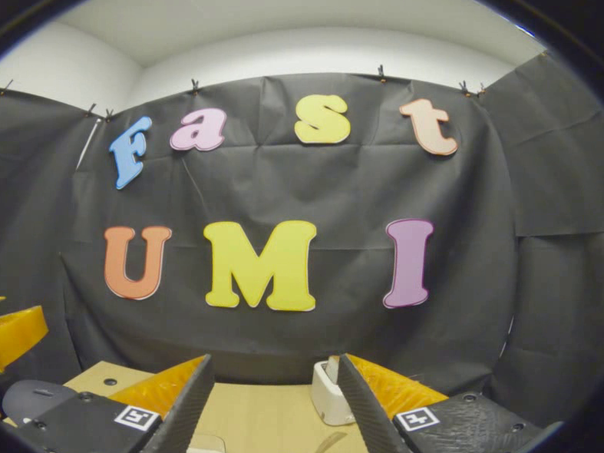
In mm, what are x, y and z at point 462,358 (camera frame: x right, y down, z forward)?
(599, 482, 642)

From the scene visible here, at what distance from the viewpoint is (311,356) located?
2.226 feet

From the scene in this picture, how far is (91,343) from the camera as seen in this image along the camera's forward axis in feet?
2.27

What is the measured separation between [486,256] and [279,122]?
90.4 centimetres

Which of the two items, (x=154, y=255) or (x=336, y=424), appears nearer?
(x=336, y=424)

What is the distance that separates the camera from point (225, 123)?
35.44 inches

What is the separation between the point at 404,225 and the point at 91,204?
1.26 meters

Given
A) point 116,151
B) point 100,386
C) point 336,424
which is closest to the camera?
point 336,424

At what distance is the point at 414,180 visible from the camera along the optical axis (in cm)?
77.4

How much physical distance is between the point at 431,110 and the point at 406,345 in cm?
99.6

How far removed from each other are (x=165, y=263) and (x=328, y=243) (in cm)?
55.3

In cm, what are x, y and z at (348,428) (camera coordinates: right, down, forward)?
(14.9, 57.6, 44.3)

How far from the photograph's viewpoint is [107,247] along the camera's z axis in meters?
0.79

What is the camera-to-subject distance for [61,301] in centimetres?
68.3

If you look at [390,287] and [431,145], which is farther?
[431,145]

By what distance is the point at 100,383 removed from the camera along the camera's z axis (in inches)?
19.73

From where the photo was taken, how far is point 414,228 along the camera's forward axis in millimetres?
716
